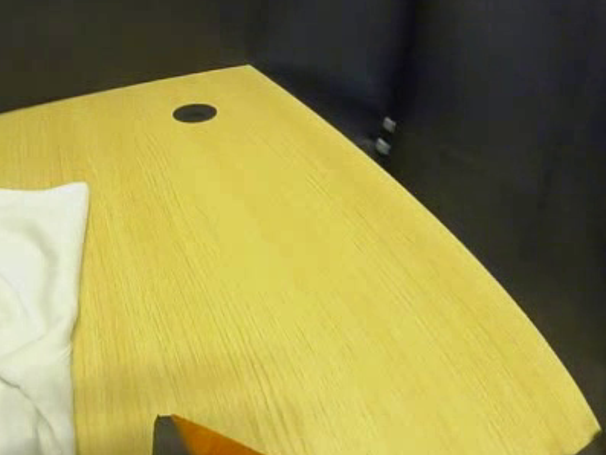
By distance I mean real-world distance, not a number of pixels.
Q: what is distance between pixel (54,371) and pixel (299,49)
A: 65.0 centimeters
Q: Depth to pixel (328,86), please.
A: 79.5 centimeters
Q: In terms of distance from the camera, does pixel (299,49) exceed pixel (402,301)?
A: yes
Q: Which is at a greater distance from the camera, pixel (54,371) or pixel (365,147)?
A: pixel (365,147)
